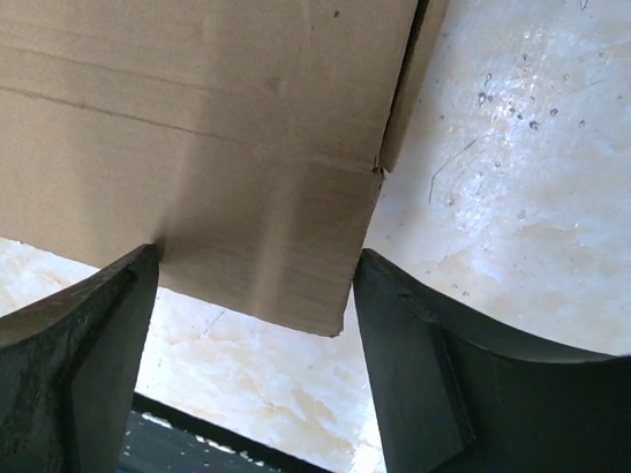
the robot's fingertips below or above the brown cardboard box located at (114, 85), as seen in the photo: below
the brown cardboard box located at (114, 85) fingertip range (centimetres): 7
